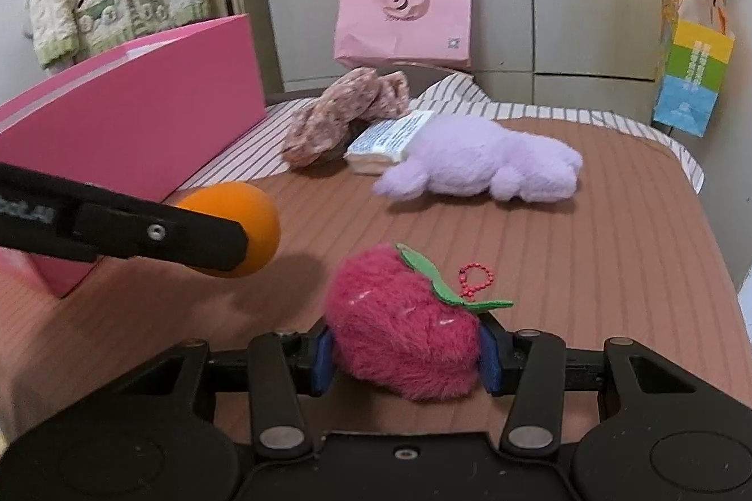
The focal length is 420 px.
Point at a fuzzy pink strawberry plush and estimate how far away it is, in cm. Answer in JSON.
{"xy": [403, 333], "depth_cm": 11.5}
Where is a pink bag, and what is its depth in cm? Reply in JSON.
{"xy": [400, 9], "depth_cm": 86.1}
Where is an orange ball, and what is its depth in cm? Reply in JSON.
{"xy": [244, 203], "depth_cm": 15.8}
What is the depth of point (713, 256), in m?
0.193
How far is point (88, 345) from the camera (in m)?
0.166
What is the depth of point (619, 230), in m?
0.217
